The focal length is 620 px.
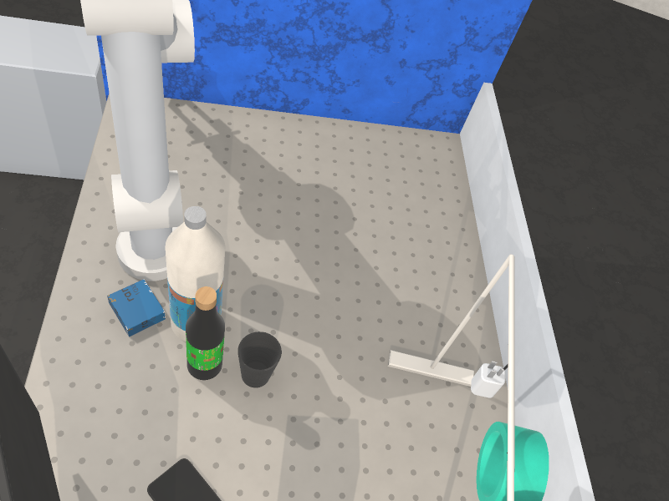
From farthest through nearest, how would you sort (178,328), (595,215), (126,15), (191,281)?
1. (595,215)
2. (178,328)
3. (191,281)
4. (126,15)

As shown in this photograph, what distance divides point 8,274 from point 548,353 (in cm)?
151.1

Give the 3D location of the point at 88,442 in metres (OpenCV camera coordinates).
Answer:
(-0.383, 0.299, 0.966)

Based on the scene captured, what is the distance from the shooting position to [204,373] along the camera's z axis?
103.6cm

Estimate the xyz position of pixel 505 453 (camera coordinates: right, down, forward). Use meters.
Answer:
(0.192, 0.229, 0.699)

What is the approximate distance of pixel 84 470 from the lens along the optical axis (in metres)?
0.943

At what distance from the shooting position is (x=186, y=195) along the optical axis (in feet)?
4.190

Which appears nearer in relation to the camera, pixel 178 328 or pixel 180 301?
pixel 180 301

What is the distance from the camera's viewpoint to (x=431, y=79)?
1.399 meters

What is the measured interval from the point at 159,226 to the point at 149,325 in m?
0.179

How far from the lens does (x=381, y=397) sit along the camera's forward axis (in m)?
1.097

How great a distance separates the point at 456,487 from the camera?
1028 mm

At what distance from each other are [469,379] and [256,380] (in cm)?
39.1

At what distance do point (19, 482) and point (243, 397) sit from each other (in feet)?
1.650

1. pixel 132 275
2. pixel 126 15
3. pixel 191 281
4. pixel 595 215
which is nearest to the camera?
pixel 126 15

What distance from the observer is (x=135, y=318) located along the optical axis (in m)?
1.071

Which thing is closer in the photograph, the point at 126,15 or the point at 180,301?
the point at 126,15

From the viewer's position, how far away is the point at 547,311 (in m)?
1.067

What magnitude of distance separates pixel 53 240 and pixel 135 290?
93.6cm

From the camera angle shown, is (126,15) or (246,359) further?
(246,359)

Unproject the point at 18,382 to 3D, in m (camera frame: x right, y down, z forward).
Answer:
(-0.388, 0.163, 0.765)

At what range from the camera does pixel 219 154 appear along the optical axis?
135.9 cm

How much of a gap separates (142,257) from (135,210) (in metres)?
0.148
